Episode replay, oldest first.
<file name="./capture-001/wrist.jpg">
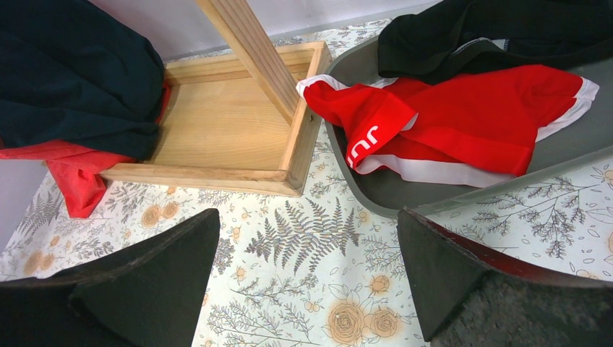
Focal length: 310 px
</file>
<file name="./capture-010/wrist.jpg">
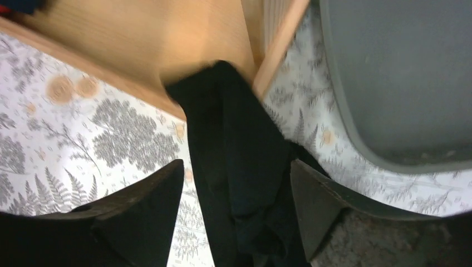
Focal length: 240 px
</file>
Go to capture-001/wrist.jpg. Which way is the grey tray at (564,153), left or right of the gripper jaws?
With the gripper as reference, the grey tray at (564,153) sits to the right.
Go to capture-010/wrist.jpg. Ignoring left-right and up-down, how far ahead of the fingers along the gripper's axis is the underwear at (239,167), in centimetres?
Measured along the approach axis, the fingertips are short of the underwear at (239,167) by 5.2cm.
